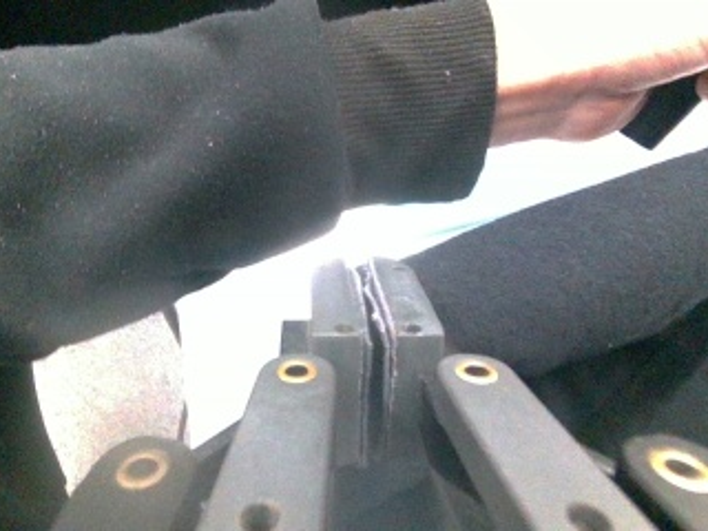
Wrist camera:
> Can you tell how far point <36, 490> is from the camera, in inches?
13.7 inches.
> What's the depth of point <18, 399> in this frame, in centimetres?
31.7 centimetres.
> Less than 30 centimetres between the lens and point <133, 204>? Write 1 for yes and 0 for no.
1
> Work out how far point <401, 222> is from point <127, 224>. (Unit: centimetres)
21.8 centimetres.
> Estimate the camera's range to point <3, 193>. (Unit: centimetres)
12.2 centimetres.
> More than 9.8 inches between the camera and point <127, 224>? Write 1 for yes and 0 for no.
0
